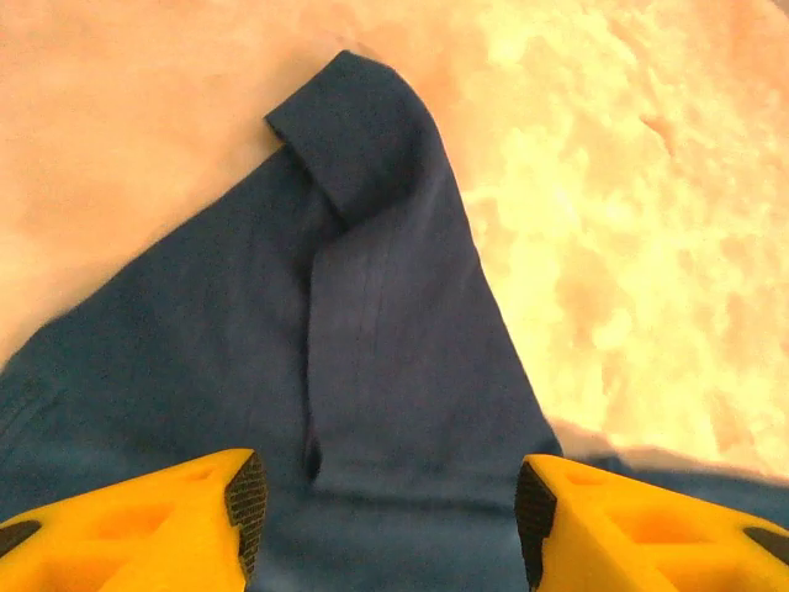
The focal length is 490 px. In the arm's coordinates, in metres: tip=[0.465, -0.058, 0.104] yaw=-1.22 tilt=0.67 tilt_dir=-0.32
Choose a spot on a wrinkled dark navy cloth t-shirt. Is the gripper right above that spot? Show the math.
Wrinkled dark navy cloth t-shirt: pixel (313, 326)
Spot straight below the gripper: (284, 410)
Gap right in the picture ≈ 0.010 m
Gap up in the picture ≈ 0.029 m
Picture right, in the arm's axes = (cos(yaw), sin(yaw)) = (cos(-1.22), sin(-1.22)) = (0.344, -0.939)
Picture up, in the arm's axes = (-sin(yaw), cos(yaw)) = (0.939, 0.344)
Move = gap right × picture right + gap up × picture up = 0.010 × (0.344, -0.939) + 0.029 × (0.939, 0.344) = (0.031, 0.001) m
Goal = tip + move = (0.465, -0.058) + (0.031, 0.001) = (0.496, -0.057) m
Distance to move = √(0.031² + 0.001²) = 0.031 m
Lined up (within 0.02 m)? 0.031 ≥ 0.02, so no
